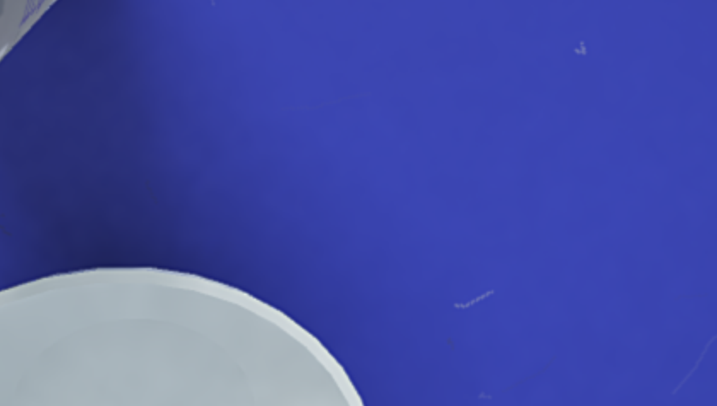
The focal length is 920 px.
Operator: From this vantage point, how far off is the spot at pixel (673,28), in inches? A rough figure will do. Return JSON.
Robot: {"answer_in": 10}
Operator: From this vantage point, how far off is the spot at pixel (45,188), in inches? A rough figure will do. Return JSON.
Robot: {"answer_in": 9}
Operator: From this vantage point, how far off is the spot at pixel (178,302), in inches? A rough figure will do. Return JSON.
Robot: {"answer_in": 9}
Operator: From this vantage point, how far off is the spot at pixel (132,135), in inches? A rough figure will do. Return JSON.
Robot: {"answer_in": 9}
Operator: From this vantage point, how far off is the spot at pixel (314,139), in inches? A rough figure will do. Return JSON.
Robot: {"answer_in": 9}
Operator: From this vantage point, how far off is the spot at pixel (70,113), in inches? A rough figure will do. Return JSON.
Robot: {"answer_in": 9}
